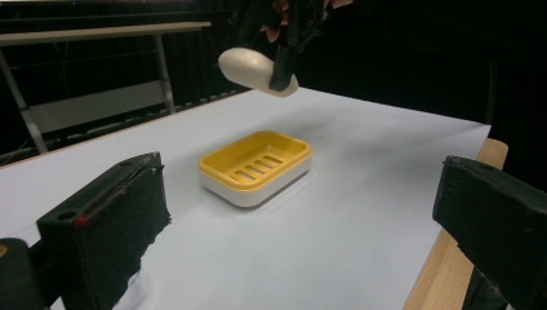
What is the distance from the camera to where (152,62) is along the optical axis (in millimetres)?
1980

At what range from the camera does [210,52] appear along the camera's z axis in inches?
91.13

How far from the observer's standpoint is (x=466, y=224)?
0.080 m

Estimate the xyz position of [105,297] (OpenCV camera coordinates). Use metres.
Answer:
(-0.038, 0.032, 0.063)

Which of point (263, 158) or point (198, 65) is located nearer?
point (263, 158)

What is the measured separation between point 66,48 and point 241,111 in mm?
1626

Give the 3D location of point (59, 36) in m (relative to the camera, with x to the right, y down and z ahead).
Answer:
(-0.793, -0.440, 1.031)

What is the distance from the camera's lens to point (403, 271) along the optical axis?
23.4 centimetres

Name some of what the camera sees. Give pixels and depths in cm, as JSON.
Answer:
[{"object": "slotted dish", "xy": [254, 165], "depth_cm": 37.1}, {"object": "soap", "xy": [254, 70], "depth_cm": 25.0}]

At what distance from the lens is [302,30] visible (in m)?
0.265

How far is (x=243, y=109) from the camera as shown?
0.602 m

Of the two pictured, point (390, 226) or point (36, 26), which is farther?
point (36, 26)

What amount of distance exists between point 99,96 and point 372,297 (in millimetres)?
1862

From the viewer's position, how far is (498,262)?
69 mm

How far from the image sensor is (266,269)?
238 millimetres

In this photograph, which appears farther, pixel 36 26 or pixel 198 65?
pixel 198 65

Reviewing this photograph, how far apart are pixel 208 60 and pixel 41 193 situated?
2173 millimetres

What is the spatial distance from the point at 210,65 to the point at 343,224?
2.314m
